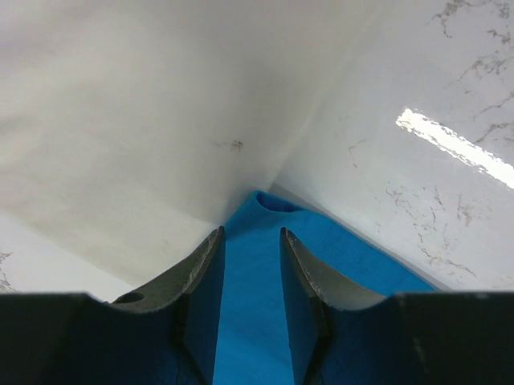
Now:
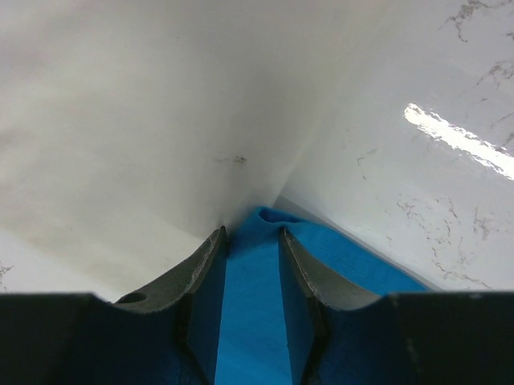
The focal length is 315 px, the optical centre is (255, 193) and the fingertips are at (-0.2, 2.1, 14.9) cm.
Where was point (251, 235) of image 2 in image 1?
[247, 219]
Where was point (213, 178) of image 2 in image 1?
[211, 161]
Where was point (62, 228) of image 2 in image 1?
[63, 212]
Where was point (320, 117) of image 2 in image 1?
[314, 107]
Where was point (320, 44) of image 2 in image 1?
[315, 39]
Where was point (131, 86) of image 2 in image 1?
[134, 74]
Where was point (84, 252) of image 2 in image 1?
[85, 234]
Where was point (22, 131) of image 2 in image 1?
[26, 117]
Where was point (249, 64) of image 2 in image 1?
[248, 55]
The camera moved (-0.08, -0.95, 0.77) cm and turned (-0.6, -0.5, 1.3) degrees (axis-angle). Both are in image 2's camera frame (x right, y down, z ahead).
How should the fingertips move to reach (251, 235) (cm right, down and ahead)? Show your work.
Match in image 1: (247, 219)
Lens distortion: small
Corrected for the turn = (247, 219) rotated by (0.6, 0.5, -1.3) degrees = (250, 216)
Disparity in y = 216 - 235 = -19 px
Pixels from centre = 216 - 193 = 23 px
Depth = (focal length * move down - pixels from centre * move ahead) / disparity = (315 * (-0.95) - 23 * 0.77) / (-19) = (-299.25 - 17.71) / (-19) = -316.96 / (-19) = 16.7 cm
Right of the camera = (x - centre x) * depth / focal length = (251 - 255) * 16.7 / 315 = -0.2 cm
Down from the camera = (y - centre y) * depth / focal length = (235 - 193) * 16.7 / 315 = 2.2 cm
Offset = (right, down, depth) - fingertips = (-0.2, 2.2, 16.7) - (-0.2, 2.1, 14.9) = (0.0, 0.1, 1.8) cm
Between the fingers? maybe
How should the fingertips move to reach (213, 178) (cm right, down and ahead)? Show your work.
Match in image 1: (211, 161)
Lens distortion: small
Corrected for the turn = (211, 161) rotated by (0.6, 0.5, -1.3) degrees = (213, 159)
Disparity in y = 159 - 178 = -19 px
Pixels from centre = 159 - 193 = -34 px
Depth = (focal length * move down - pixels from centre * move ahead) / disparity = (315 * (-0.95) - (-34) * 0.77) / (-19) = (-299.25 - (-26.18)) / (-19) = -273.07 / (-19) = 14.4 cm
Right of the camera = (x - centre x) * depth / focal length = (213 - 255) * 14.4 / 315 = -1.9 cm
Down from the camera = (y - centre y) * depth / focal length = (178 - 193) * 14.4 / 315 = -0.7 cm
Offset = (right, down, depth) - fingertips = (-1.9, -0.7, 14.4) - (-0.2, 2.1, 14.9) = (-1.7, -2.8, -0.5) cm
Between the fingers? no
